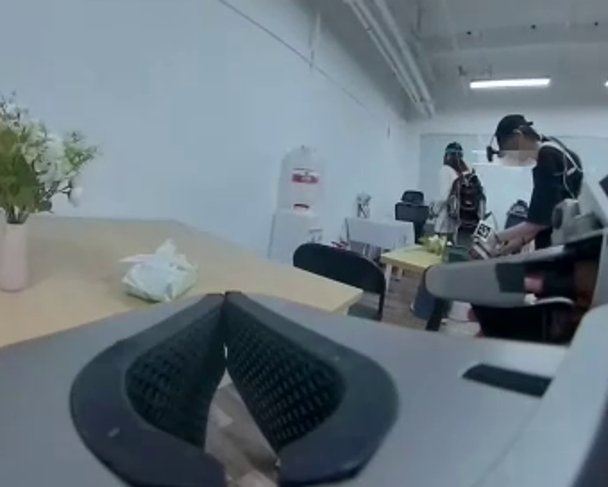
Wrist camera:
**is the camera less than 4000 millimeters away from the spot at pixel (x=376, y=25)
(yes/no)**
Yes.

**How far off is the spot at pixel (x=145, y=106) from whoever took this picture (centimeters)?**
97.1 centimeters.

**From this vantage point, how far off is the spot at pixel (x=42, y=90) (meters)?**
0.580 meters.

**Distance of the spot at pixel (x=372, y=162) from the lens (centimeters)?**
352.4 centimeters.

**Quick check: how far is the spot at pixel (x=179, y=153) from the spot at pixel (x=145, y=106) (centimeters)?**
29.7 centimeters.

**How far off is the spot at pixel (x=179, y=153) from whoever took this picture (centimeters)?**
119.7 centimeters.

